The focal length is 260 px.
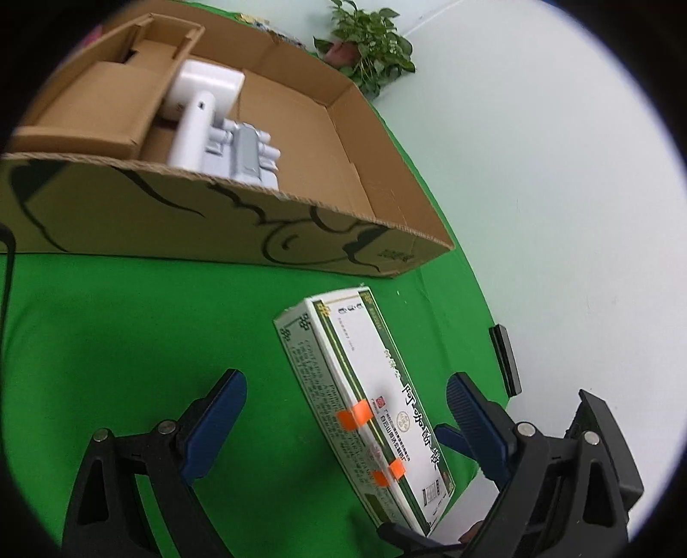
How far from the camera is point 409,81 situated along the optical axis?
28.25 inches

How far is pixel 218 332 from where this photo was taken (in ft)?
0.423

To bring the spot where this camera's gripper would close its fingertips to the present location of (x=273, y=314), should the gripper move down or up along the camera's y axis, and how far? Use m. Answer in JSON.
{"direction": "up", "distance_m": 0.024}

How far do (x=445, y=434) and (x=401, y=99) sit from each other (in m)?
1.009

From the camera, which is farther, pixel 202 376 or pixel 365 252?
pixel 365 252

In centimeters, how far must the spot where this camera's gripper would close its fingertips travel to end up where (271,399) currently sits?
4.7

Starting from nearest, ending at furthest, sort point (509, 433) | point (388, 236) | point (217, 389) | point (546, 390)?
point (509, 433)
point (217, 389)
point (388, 236)
point (546, 390)

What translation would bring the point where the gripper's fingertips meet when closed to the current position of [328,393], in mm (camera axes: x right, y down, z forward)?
(-10, 18, 7)

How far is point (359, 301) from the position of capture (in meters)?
0.168

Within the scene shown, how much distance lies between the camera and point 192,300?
12.4cm

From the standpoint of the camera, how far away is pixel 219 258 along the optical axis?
0.454ft

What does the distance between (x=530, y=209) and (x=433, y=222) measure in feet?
1.506

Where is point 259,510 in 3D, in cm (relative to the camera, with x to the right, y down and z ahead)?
(-4.4, 10.9, 9.7)

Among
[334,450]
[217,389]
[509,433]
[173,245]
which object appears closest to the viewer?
[509,433]

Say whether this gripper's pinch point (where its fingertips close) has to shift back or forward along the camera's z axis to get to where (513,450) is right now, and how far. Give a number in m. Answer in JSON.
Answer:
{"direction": "back", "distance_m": 0.073}

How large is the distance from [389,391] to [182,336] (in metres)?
0.121

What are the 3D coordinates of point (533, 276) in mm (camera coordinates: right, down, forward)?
(441, -50, 507)

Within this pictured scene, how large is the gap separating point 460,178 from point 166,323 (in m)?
0.744

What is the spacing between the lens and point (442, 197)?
67.0 cm

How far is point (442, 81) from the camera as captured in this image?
2.061 feet

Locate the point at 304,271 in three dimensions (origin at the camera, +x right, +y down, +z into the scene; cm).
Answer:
(-3.1, -1.9, 19.4)

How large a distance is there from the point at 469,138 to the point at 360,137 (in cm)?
49.1

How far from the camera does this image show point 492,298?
581mm

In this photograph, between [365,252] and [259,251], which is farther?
[365,252]

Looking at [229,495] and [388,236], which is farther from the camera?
[388,236]

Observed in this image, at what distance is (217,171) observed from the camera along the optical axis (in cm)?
14.7
